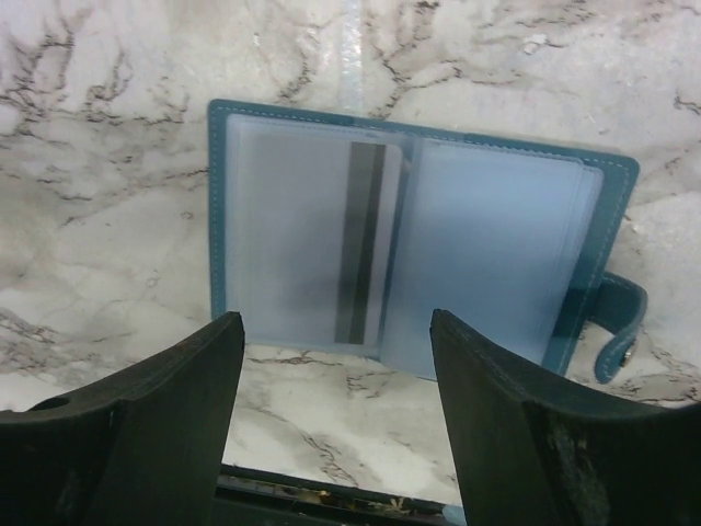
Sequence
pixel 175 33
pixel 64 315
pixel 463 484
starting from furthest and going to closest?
pixel 64 315 > pixel 175 33 > pixel 463 484

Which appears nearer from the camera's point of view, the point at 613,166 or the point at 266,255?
the point at 613,166

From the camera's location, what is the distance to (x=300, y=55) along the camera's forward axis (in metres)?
0.159

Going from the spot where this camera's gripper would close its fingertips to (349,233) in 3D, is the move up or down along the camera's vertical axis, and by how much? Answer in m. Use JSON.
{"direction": "up", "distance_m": 0.032}

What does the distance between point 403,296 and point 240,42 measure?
0.116 m

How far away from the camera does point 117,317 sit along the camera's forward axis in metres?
0.227

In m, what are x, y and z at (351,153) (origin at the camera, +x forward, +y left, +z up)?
(0.156, 0.001, 0.040)

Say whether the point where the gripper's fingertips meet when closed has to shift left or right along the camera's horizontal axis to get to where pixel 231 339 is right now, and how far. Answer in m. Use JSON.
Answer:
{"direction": "left", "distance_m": 0.031}

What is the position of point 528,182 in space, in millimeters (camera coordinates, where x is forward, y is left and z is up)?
(145, -59, 28)

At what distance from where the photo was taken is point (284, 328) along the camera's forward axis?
0.187 metres

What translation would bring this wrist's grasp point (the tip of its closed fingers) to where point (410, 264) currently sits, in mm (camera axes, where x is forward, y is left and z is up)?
(18, -28, 20)

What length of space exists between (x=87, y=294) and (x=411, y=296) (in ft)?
0.566

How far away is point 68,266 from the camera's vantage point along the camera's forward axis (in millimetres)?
222

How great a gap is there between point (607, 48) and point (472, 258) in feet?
0.264

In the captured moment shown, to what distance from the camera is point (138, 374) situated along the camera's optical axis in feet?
0.300

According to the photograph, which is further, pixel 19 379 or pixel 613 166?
pixel 19 379

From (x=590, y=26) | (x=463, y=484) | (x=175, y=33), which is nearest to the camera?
(x=463, y=484)

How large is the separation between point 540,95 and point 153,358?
145mm

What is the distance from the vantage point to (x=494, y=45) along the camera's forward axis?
0.144 m

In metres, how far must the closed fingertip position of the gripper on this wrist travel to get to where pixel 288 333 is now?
0.046

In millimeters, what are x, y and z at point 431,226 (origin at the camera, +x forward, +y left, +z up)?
(159, -29, 14)

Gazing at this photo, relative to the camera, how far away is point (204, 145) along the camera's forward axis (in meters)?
0.180

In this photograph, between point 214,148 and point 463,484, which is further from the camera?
point 214,148

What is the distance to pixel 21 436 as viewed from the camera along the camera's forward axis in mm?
49

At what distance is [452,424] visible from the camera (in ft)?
0.384

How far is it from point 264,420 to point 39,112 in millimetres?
183

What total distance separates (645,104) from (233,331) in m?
0.153
